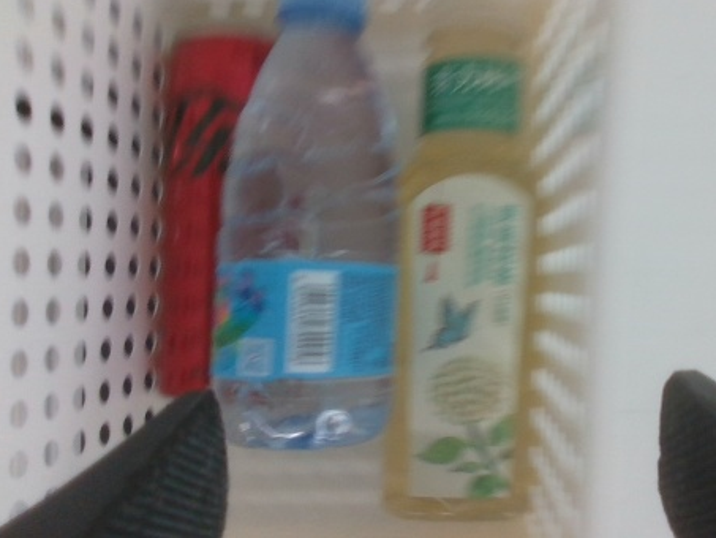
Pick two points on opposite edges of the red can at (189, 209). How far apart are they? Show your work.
True size ~ 14.5 cm
Endpoints: (158, 381), (222, 36)
Size in pixels = sqrt((222 - 158)**2 + (381 - 36)**2) = 351 px
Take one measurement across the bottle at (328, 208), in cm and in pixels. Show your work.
True size ~ 6.0 cm
Endpoints: (223, 204), (395, 212)
Size in pixels = sqrt((395 - 223)**2 + (212 - 204)**2) = 172 px
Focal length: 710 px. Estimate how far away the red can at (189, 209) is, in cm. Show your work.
Distance from the camera = focal length * true size / size in pixels = 710 * 14.5 / 351 = 29.3 cm
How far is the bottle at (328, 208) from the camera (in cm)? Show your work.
Distance from the camera = focal length * true size / size in pixels = 710 * 6.0 / 172 = 24.8 cm
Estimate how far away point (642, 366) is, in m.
0.33
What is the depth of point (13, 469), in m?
0.23
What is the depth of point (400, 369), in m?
0.27
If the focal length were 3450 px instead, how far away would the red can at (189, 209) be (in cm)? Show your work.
Distance from the camera = focal length * true size / size in pixels = 3450 * 14.5 / 351 = 142.5 cm
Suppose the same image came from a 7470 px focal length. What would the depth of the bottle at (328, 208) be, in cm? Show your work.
Distance from the camera = focal length * true size / size in pixels = 7470 * 6.0 / 172 = 260.6 cm
